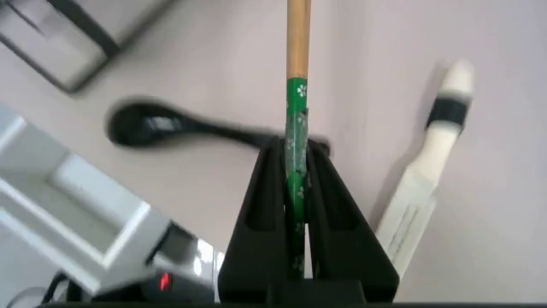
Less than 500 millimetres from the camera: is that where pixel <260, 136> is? Yes.
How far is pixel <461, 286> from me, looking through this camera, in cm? 18.7
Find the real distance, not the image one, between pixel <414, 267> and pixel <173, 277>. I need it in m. 0.672
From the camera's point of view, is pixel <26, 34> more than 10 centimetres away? Yes.
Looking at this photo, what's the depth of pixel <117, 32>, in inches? 9.3
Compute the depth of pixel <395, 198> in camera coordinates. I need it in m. 0.197
